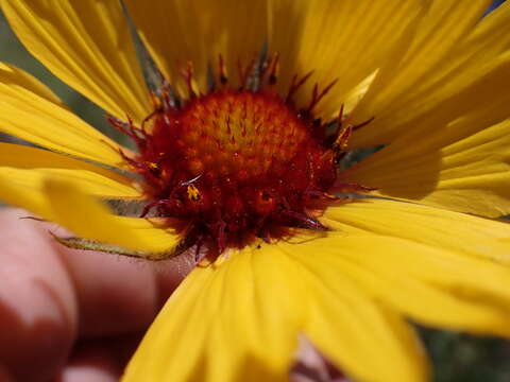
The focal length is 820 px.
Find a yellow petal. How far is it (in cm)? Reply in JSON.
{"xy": [103, 221], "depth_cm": 7.0}
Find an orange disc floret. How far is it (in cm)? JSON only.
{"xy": [236, 166], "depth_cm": 10.3}
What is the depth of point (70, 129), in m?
0.100
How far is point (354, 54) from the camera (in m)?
0.111
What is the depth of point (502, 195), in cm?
9.7
